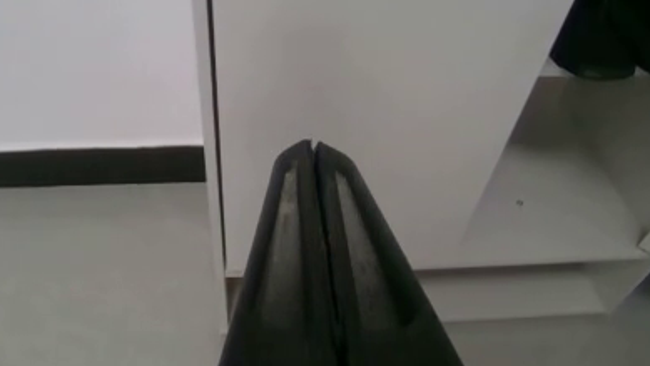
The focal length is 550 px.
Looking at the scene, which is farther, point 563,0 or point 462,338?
point 462,338

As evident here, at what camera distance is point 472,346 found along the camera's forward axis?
2.151 feet

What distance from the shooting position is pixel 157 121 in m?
0.68

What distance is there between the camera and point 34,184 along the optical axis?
2.282 feet

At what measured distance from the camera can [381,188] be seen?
0.46 m

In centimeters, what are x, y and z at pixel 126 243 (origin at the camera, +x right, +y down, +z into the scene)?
(-25.3, 7.6, 67.1)

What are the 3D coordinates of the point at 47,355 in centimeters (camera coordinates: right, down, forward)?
(-31.0, 19.3, 57.9)

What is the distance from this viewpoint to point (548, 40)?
0.37 meters

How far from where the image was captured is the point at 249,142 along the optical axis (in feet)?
1.29

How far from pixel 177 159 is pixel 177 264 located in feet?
0.46

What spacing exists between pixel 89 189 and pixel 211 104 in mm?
430

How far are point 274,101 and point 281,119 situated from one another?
0.059 feet

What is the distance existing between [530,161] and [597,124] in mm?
92

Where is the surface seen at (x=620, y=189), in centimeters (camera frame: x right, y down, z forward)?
(32.8, 0.7, 64.3)

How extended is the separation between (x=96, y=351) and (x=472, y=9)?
51.7 centimetres

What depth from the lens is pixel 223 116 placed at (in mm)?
370

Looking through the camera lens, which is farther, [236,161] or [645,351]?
[645,351]

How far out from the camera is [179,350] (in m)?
0.60

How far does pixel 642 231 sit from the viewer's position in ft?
2.00

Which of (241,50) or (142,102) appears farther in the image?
(142,102)

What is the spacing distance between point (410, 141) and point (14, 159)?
1.719 feet
